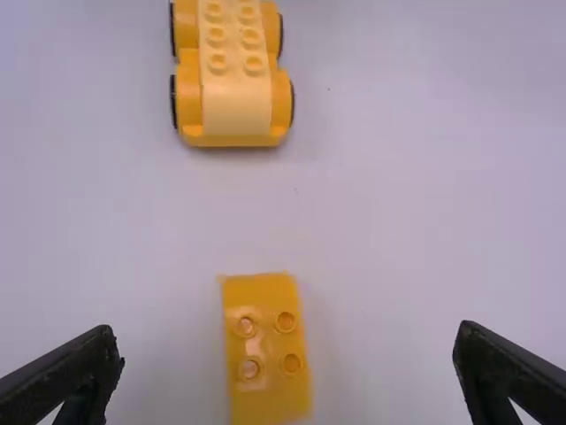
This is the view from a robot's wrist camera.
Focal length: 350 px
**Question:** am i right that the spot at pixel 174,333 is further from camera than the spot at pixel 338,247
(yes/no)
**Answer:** No

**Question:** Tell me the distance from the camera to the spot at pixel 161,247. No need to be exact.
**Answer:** 163mm

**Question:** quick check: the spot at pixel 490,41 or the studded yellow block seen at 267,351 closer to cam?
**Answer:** The studded yellow block seen at 267,351

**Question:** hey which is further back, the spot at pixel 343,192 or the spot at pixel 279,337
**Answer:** The spot at pixel 343,192

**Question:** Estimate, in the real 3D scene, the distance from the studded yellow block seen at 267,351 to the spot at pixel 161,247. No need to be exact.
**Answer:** 70mm

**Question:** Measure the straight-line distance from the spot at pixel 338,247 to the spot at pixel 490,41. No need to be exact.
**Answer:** 217mm

